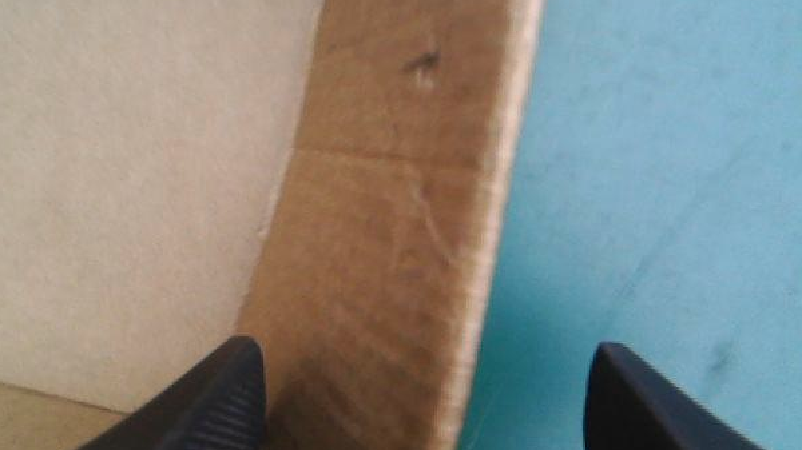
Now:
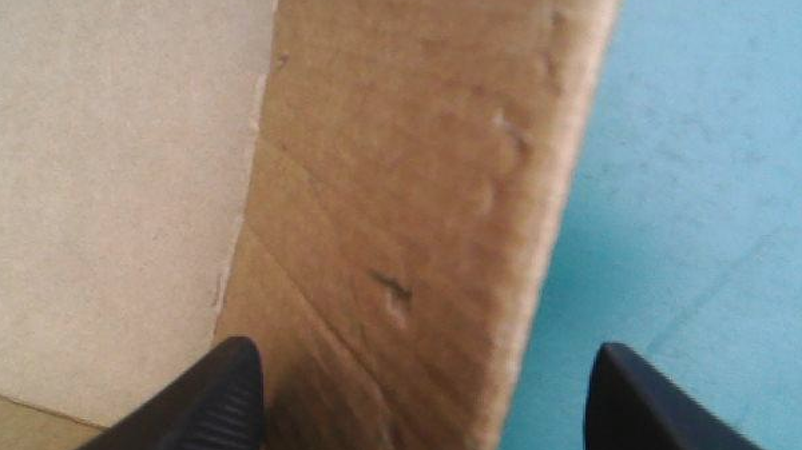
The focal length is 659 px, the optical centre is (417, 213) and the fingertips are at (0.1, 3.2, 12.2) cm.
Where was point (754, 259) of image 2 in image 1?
[730, 171]
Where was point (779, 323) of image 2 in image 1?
[761, 234]
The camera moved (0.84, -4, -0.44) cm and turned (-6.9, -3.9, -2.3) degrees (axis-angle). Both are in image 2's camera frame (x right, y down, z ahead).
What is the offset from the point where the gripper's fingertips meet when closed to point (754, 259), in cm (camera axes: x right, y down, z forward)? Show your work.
In image 1: (730, 171)
Lens distortion: small
Corrected for the turn = (730, 171) rotated by (6.9, 3.9, 2.3) degrees = (795, 102)
Shift in y = 102 - 259 = -157 px
Pixels from centre = 102 - 213 = -111 px
Depth = (focal length * move down - pixels from centre * move ahead) / shift = (659 * (-4) - (-111) * (-0.44)) / (-157) = (-2636 - 48.84) / (-157) = -2684.84 / (-157) = 17.1 cm
Right of the camera = (x - centre x) * depth / focal length = (754 - 417) * 17.1 / 659 = 8.7 cm
Down from the camera = (y - centre y) * depth / focal length = (259 - 213) * 17.1 / 659 = 1.2 cm
From the fingertips = (right, down, depth) - fingertips = (8.7, 1.2, 17.1) - (0.1, 3.2, 12.2) = (8.6, -2.0, 4.9) cm
If I closed now, would that point be between the fingertips? no
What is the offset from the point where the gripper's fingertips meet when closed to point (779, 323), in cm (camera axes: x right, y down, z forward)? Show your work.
In image 1: (761, 234)
Lens distortion: small
Corrected for the turn = (761, 234) rotated by (6.9, 3.9, 2.3) degrees = (822, 169)
Shift in y = 169 - 323 = -154 px
Pixels from centre = 169 - 213 = -44 px
Depth = (focal length * move down - pixels from centre * move ahead) / shift = (659 * (-4) - (-44) * (-0.44)) / (-154) = (-2636 - 19.36) / (-154) = -2655.36 / (-154) = 17.2 cm
Right of the camera = (x - centre x) * depth / focal length = (779 - 417) * 17.2 / 659 = 9.4 cm
Down from the camera = (y - centre y) * depth / focal length = (323 - 213) * 17.2 / 659 = 2.9 cm
From the fingertips = (right, down, depth) - fingertips = (9.4, 2.9, 17.2) - (0.1, 3.2, 12.2) = (9.3, -0.3, 5.0) cm
If I closed now, would that point be between the fingertips? no
